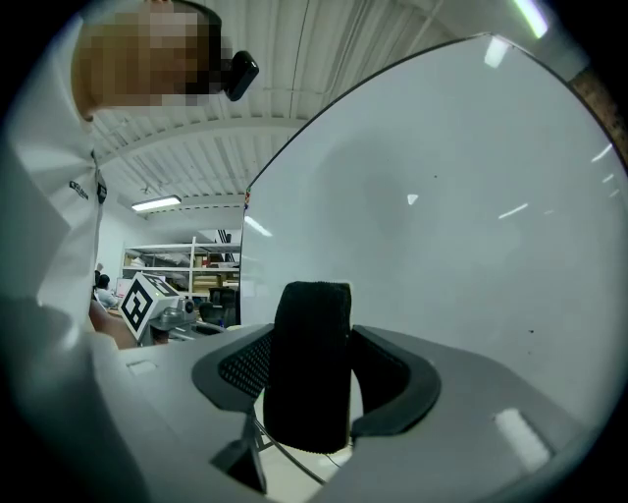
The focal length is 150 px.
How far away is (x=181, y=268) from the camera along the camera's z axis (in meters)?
2.113

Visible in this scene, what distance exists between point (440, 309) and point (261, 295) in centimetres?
49.7

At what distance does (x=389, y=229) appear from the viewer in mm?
229

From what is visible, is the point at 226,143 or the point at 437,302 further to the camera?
the point at 226,143

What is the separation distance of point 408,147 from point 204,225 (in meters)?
4.023

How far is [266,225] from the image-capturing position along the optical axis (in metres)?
0.529

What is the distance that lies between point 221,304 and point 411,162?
4.932 ft

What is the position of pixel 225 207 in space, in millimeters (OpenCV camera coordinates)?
(-2115, -1015, 3062)

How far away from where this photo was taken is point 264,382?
0.079 metres

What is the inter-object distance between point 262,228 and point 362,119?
0.482 metres

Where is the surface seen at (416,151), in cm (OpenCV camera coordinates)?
(17.8, -17.6, 20.3)

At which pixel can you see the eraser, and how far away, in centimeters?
(310, 363), 8.6 centimeters

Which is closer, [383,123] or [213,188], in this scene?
[383,123]

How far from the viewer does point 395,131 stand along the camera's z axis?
230 mm

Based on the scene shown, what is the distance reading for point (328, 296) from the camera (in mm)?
103

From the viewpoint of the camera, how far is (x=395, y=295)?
20.8 cm

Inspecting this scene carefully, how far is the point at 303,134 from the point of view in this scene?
45.5cm

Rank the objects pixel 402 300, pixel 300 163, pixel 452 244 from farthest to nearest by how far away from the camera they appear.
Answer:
pixel 300 163
pixel 402 300
pixel 452 244
